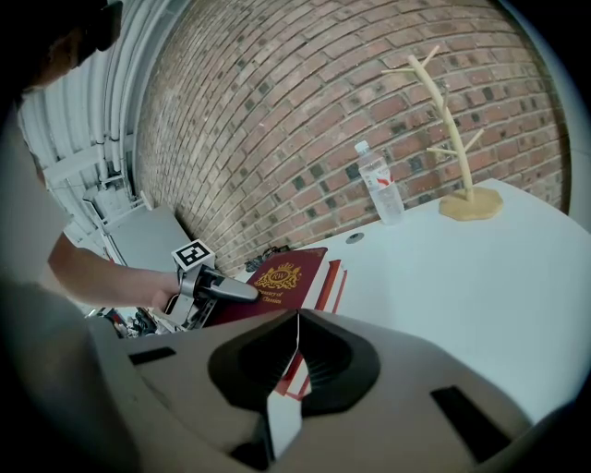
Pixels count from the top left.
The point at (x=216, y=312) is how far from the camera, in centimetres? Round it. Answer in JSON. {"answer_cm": 21}
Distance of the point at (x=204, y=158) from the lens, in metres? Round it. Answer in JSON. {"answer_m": 0.56}
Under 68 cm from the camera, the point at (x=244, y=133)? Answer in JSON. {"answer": true}
